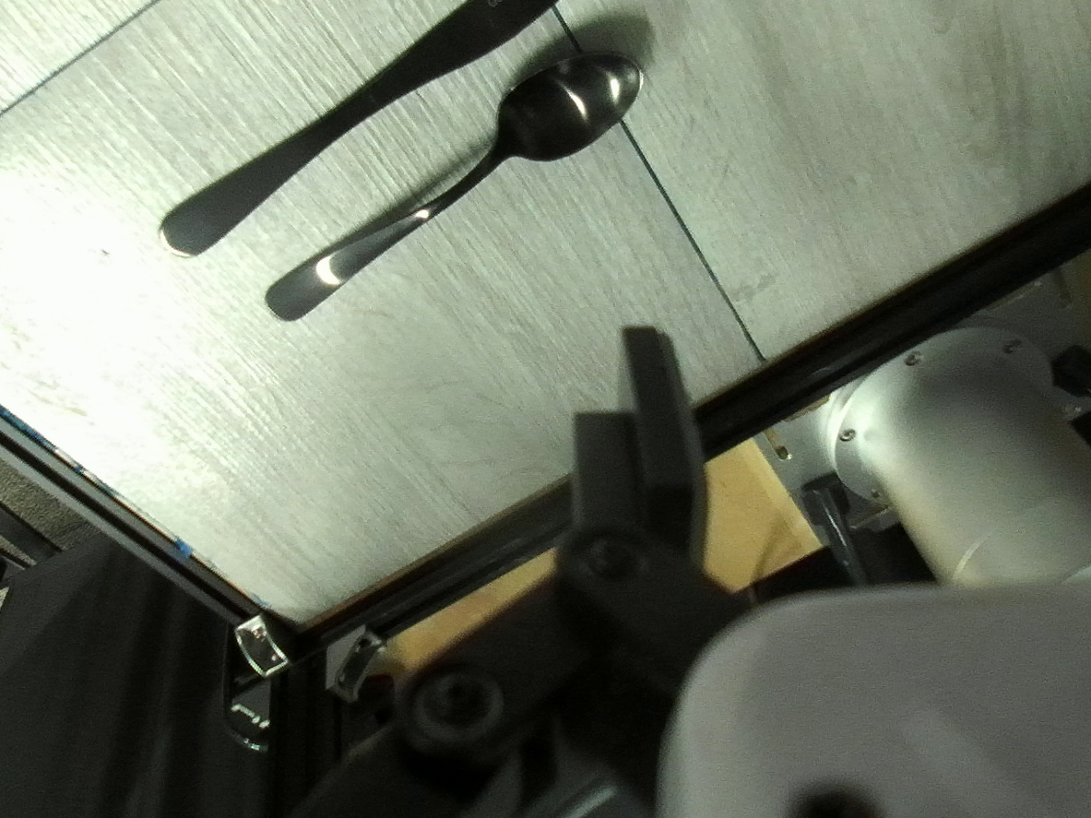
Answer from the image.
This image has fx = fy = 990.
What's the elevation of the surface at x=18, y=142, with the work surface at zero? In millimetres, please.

Its height is 0 millimetres.

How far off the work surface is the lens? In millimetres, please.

It's 395 millimetres up.

